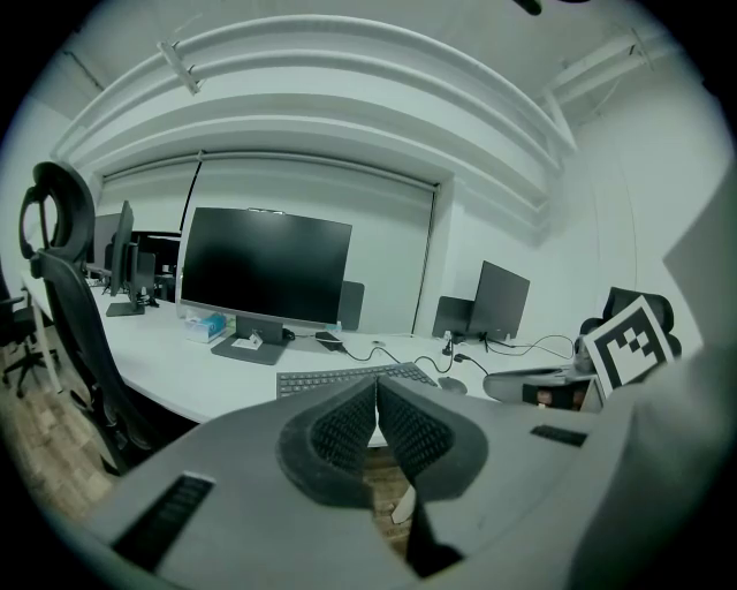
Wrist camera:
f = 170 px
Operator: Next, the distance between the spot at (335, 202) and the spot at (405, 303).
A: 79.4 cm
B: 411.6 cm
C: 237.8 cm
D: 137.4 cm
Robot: A: 79.4 cm
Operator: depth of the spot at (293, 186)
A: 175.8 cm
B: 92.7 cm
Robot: B: 92.7 cm
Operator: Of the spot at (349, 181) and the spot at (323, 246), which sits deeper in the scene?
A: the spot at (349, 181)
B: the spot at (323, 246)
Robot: A: the spot at (349, 181)
